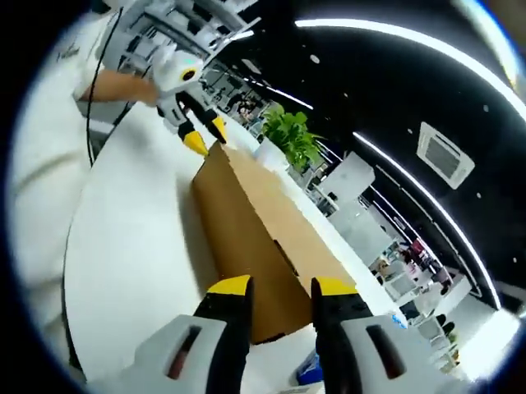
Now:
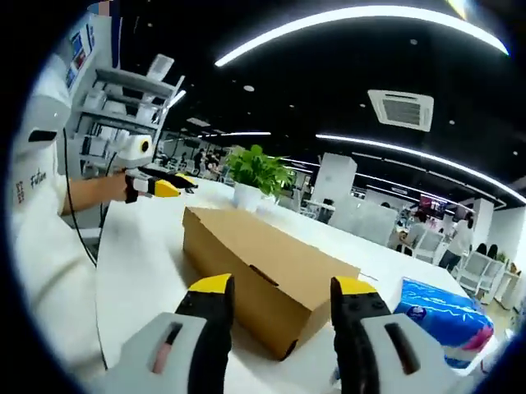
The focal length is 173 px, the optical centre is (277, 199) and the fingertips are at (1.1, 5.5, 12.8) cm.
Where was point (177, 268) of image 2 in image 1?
[179, 200]
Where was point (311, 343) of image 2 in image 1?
[289, 337]
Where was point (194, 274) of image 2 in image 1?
[195, 214]
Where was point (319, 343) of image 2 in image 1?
[295, 339]
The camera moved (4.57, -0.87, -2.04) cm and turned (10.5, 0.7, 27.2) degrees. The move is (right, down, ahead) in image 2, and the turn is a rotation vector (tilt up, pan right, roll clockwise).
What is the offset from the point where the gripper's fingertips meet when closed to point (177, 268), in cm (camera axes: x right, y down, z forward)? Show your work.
In image 1: (179, 200)
Lens distortion: too large to triangulate
Estimated depth ≈ 24.4 cm
Right of the camera ≈ -17.0 cm
Down from the camera ≈ 11.8 cm
Offset = (right, down, depth) − fingertips = (-17.0, 11.8, 24.4) − (1.1, 5.5, 12.8) = (-18.1, 6.3, 11.6) cm
Between the fingers? no
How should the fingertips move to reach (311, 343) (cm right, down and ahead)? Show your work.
In image 1: (289, 337)
Lens distortion: too large to triangulate
Estimated depth ≈ 16.5 cm
Right of the camera ≈ 4.4 cm
Down from the camera ≈ 18.9 cm
Offset = (right, down, depth) − fingertips = (4.4, 18.9, 16.5) − (1.1, 5.5, 12.8) = (3.3, 13.4, 3.7) cm
Between the fingers? no
